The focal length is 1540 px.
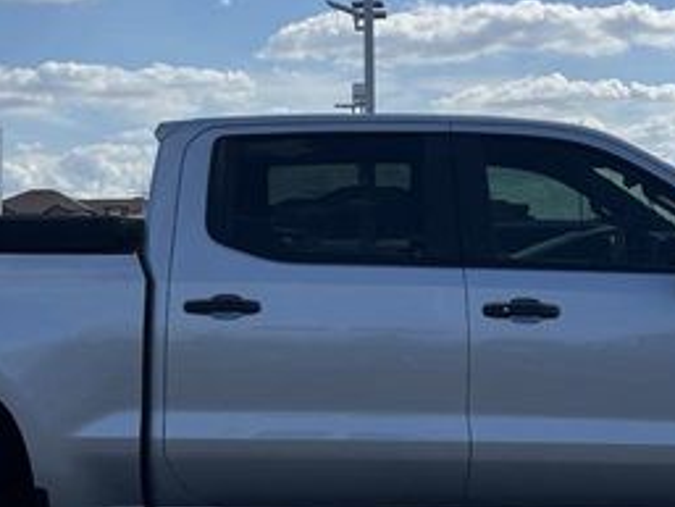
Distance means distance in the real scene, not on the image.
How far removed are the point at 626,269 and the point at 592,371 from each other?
0.41 m

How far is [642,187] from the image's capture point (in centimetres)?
583

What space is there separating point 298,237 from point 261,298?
30 centimetres

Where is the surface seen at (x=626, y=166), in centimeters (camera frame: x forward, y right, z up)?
(585, 110, 33)

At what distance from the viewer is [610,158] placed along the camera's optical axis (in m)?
5.87

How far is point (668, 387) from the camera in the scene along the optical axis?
5585mm

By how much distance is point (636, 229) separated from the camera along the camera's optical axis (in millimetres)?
5781

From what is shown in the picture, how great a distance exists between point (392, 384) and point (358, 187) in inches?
31.0

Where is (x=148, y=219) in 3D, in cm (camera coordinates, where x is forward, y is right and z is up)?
(584, -71, 13)

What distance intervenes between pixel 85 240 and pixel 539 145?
178 centimetres

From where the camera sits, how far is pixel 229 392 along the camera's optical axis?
18.4ft

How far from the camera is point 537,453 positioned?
5581 millimetres

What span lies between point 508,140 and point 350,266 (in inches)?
32.1

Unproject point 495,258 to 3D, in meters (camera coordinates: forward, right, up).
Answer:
(5.72, 0.58, -0.02)

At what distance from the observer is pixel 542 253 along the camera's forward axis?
576 cm

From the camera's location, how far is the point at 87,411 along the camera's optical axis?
567 centimetres

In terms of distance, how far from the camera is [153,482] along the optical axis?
5.71m

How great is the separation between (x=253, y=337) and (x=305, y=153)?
31.2 inches
